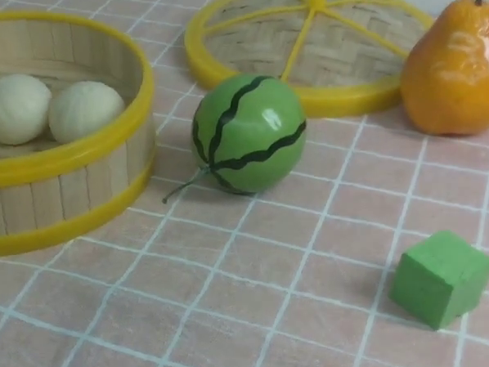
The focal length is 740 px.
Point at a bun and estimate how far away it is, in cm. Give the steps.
Location: (14, 108)
Edge pixels: (14, 73), (14, 144)
Size in pixels = 144 − 73 = 71 px
Physical size ≈ 4.7 cm
Depth = focal length × physical size ÷ size in pixels = 740 × 4.7 ÷ 71 = 49.0 cm
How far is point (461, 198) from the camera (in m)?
0.489
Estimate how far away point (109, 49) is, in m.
0.546
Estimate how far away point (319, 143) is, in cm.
54.5
